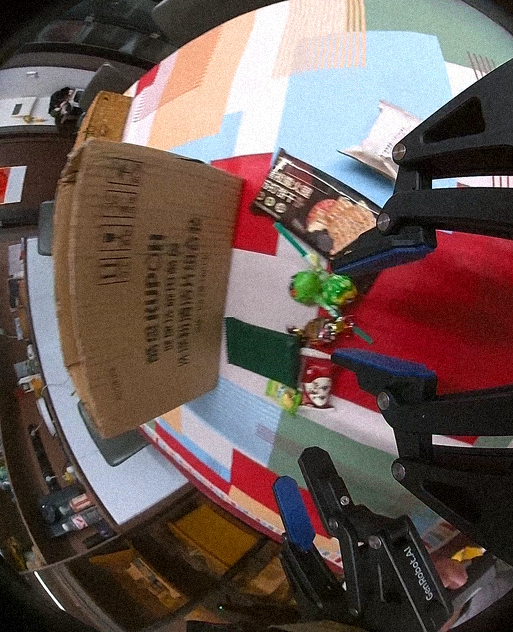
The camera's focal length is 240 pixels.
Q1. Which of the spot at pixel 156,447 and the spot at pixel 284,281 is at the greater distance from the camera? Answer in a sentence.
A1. As for the spot at pixel 156,447 and the spot at pixel 284,281, the farther away is the spot at pixel 156,447.

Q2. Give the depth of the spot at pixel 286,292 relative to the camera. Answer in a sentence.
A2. The camera is separated from the spot at pixel 286,292 by 0.203 m.

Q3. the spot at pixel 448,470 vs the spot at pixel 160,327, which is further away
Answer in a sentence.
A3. Comparing the spot at pixel 160,327 and the spot at pixel 448,470, the more distant object is the spot at pixel 160,327.

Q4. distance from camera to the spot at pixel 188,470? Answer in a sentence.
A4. In this image, the depth of the spot at pixel 188,470 is roughly 0.375 m.

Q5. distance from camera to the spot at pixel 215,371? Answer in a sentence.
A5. From where the picture was taken, the spot at pixel 215,371 is about 0.258 m away.

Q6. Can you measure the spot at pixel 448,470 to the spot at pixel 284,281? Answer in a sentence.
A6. From the spot at pixel 448,470 to the spot at pixel 284,281 it is 0.178 m.

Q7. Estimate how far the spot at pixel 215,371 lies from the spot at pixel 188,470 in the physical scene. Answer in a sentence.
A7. As the crow flies, the spot at pixel 188,470 to the spot at pixel 215,371 is 0.281 m.

